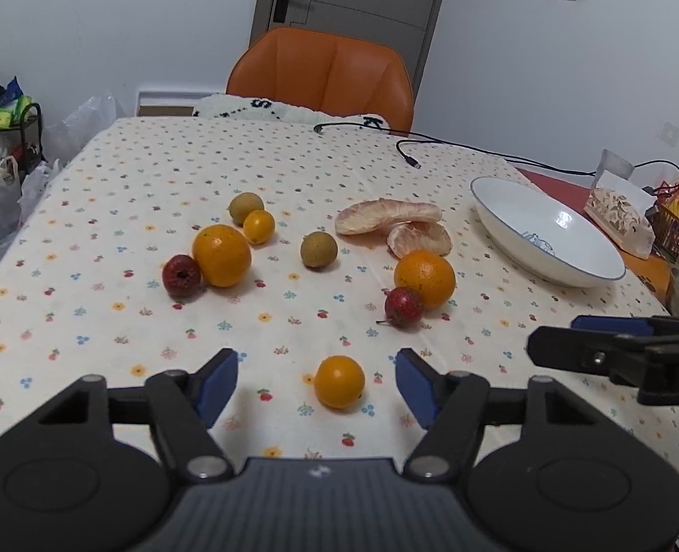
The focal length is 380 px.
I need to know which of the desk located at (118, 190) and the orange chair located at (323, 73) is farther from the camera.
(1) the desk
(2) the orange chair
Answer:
2
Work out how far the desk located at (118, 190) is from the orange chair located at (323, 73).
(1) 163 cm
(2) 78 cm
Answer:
2
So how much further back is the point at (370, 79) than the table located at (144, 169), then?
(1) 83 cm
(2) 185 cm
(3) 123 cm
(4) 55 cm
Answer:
4
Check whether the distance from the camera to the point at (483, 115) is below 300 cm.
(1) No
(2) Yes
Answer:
2
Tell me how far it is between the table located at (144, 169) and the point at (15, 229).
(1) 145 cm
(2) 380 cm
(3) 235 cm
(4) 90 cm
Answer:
1
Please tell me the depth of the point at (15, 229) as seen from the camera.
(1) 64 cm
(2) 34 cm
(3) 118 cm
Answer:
3
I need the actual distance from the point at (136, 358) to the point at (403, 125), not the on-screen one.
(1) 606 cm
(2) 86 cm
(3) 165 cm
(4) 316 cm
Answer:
2
